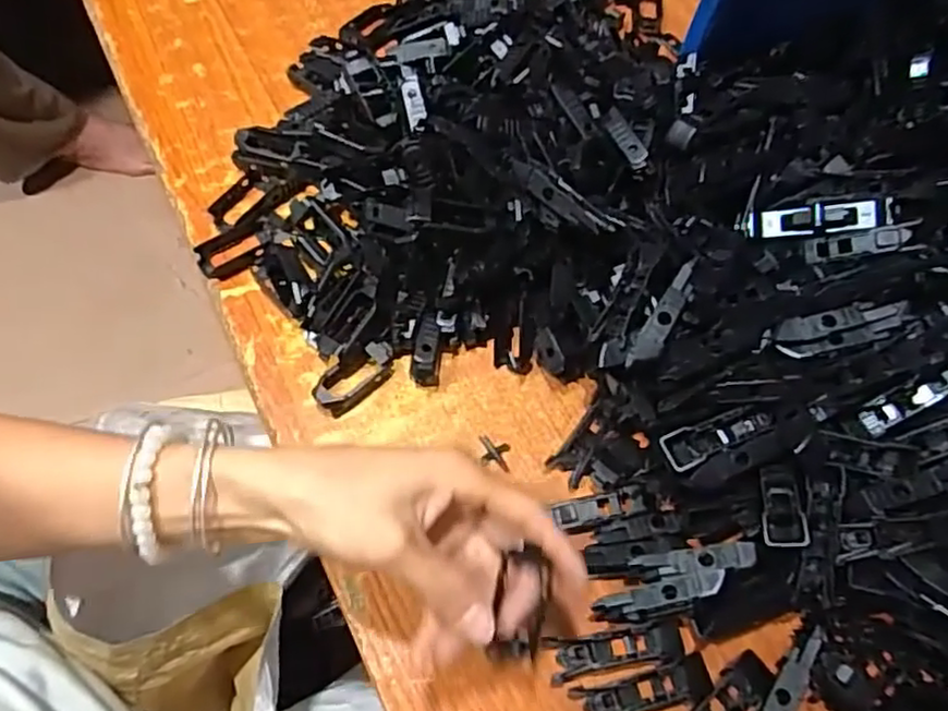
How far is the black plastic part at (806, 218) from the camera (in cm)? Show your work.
Edge pixels: (740, 225), (892, 212)
Real size: about 9.1 cm
Size in the image = sqrt((892 - 740)^2 + (225 - 212)^2) = 153 px
Focal length: about 700 px
Distance from the camera = focal length * real size / size in the image = 700 * 9.1 / 153 = 41.6 cm
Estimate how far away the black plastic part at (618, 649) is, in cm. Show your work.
Edge pixels: (557, 663), (681, 634)
Real size: about 6.4 cm
Size in the image = sqrt((681 - 557)^2 + (663 - 634)^2) = 127 px
Distance from the camera = focal length * real size / size in the image = 700 * 6.4 / 127 = 35.3 cm
